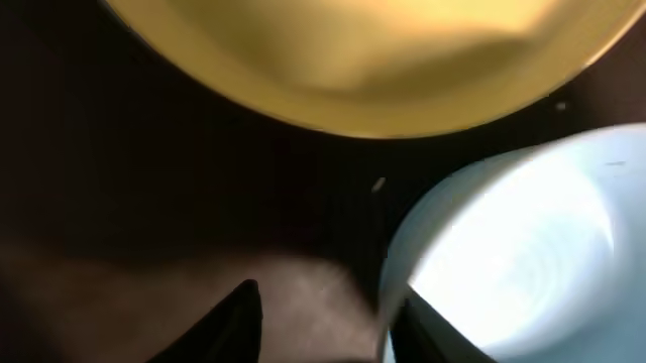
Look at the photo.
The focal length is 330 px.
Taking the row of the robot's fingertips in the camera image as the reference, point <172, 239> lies above it.
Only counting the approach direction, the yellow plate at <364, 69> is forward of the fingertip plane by 0.04m.
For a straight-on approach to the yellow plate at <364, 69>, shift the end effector 0.01m to the right and 0.06m up.
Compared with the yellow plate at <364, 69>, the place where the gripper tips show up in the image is lower.
